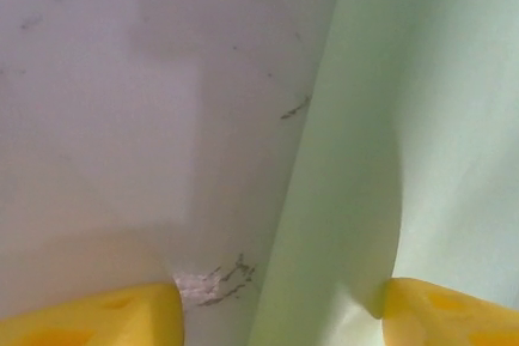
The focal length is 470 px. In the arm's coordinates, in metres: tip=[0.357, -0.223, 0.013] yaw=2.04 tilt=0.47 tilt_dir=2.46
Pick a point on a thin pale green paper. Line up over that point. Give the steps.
Thin pale green paper: pixel (494, 24)
Where the gripper would land: (273, 293)
Error right in the image ≈ 0.049 m
Error up in the image ≈ 0.053 m
Image right, in the arm's axes = (cos(yaw), sin(yaw)) = (cos(2.04), sin(2.04)) = (-0.452, 0.892)
Image up, in the arm's axes = (-sin(yaw), cos(yaw)) = (-0.892, -0.452)
Move = error right * image right + error up * image up = 0.049 * (-0.452, 0.892) + 0.053 * (-0.892, -0.452) = (-0.069, 0.020) m
Goal = tip + move = (0.357, -0.223) + (-0.069, 0.020) = (0.288, -0.203) m
Length of the move = sqrt((-0.069)^2 + 0.020^2) = 0.072 m
Lined up to begin with (within 0.02 m)? 0.072 >= 0.02, so no
